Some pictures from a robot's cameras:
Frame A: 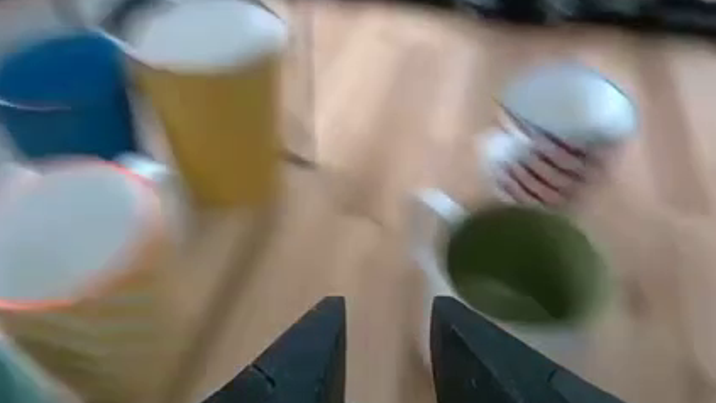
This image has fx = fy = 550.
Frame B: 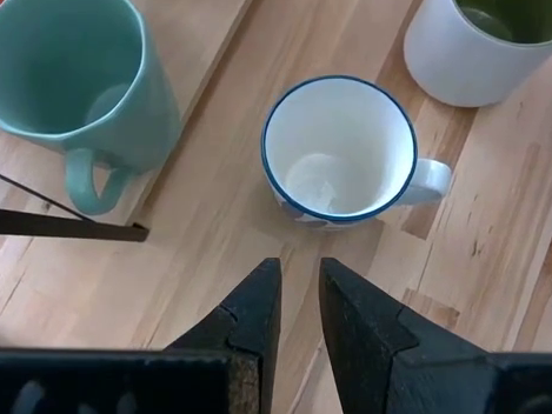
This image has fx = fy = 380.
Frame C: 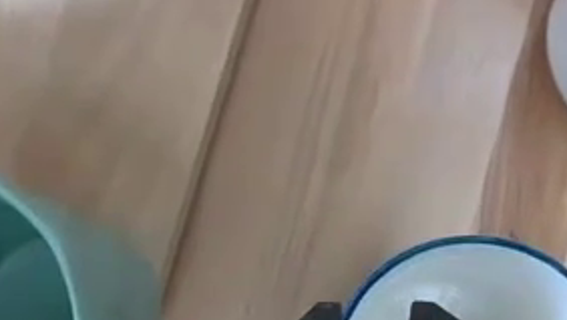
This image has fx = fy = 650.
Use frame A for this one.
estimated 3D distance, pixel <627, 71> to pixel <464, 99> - 19.0 centimeters
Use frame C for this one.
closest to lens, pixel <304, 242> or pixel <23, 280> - pixel <23, 280>
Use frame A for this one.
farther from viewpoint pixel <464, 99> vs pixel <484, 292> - pixel <464, 99>
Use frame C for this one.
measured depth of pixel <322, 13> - 31.3 centimeters
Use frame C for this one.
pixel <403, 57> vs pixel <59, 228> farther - pixel <403, 57>
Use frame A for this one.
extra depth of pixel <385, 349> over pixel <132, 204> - 10.8 centimeters
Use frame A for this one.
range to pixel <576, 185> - 38.3 centimeters
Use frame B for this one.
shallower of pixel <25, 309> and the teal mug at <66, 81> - the teal mug at <66, 81>
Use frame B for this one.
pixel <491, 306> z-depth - 29.2 centimeters
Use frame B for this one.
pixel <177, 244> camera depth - 30.6 centimeters
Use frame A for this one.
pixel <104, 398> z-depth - 26.9 centimeters
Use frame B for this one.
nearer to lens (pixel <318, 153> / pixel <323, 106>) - pixel <323, 106>
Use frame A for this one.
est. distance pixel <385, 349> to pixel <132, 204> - 18.9 centimeters
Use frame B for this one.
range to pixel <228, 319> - 6.8 centimeters
